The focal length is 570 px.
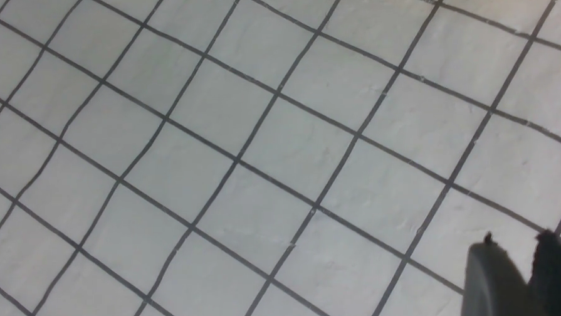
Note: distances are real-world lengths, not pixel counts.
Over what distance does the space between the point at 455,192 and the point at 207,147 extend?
126 mm

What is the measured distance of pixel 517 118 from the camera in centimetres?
26.1

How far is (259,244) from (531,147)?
0.439 ft

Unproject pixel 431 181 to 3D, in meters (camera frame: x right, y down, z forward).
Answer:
(0.070, 0.011, 0.262)

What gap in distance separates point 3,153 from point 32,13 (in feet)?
0.302

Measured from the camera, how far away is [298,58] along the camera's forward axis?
0.301m

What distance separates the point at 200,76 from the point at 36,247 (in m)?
0.125

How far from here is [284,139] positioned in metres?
0.289

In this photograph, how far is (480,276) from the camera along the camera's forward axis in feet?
0.315

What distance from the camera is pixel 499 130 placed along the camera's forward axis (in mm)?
261

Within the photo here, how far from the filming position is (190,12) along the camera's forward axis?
1.075 feet

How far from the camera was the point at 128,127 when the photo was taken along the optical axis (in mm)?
315

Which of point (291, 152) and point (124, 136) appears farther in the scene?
point (124, 136)

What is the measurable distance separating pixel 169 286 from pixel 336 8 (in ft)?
0.551

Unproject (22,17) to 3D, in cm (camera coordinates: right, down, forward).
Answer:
(-16.1, -8.8, 36.0)

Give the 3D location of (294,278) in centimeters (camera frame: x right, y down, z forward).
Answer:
(0.6, 5.6, 26.5)

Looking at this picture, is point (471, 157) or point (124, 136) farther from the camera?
point (124, 136)

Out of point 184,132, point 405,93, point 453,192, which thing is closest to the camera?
point 453,192

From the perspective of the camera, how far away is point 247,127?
0.971 ft

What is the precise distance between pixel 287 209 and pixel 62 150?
0.135 meters

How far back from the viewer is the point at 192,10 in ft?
1.076

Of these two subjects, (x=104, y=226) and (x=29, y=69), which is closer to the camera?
(x=104, y=226)

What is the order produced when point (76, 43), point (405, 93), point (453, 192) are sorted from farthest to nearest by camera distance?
point (76, 43) > point (405, 93) > point (453, 192)
